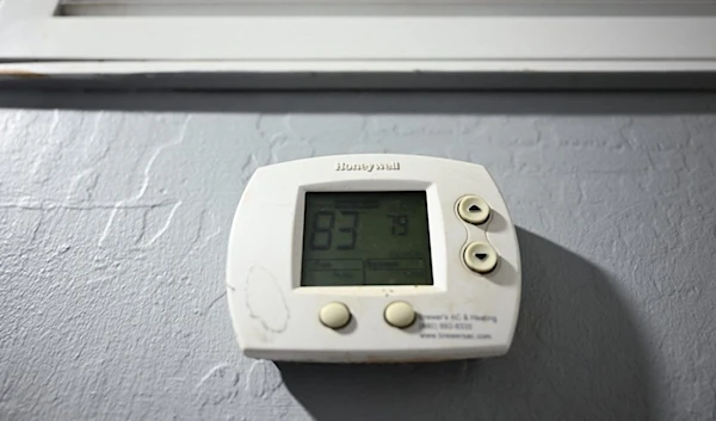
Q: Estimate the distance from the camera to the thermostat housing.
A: ~34.3 cm
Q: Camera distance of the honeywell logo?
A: ~36.0 cm
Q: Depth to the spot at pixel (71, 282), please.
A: ~36.7 cm
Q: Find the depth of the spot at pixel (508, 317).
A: ~32.5 cm
